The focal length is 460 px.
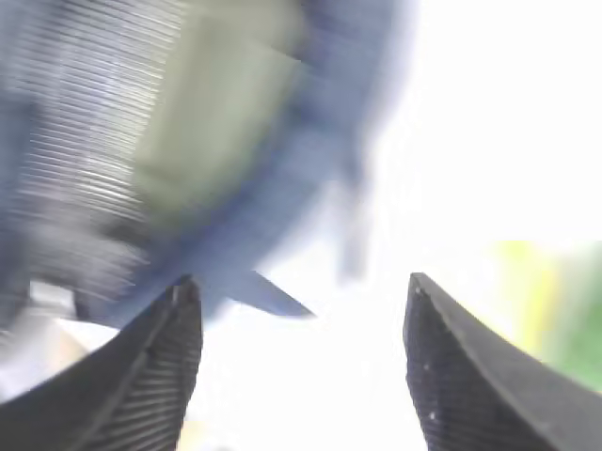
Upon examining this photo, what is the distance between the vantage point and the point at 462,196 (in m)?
0.236

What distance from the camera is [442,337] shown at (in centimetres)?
9.4

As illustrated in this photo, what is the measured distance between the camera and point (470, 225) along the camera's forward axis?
23.3 cm

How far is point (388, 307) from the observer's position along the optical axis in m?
0.265

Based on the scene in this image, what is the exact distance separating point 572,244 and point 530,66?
0.277 feet

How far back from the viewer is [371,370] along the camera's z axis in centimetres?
27.0

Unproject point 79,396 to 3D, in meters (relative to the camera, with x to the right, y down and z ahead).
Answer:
(-0.033, 0.028, 0.069)

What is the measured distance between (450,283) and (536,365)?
0.540ft

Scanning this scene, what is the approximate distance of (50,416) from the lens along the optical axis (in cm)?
6.3

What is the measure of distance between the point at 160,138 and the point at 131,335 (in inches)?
6.90

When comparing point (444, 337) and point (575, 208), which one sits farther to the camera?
point (575, 208)

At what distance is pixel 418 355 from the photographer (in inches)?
4.27

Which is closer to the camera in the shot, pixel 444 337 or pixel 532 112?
pixel 444 337

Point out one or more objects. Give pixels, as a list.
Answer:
- pale green lunch box (221, 103)

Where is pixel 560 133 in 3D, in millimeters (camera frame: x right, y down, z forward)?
(114, -33, 206)

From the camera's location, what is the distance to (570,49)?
20.6 centimetres

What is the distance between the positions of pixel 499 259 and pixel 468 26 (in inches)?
4.78

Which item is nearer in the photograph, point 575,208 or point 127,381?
point 127,381
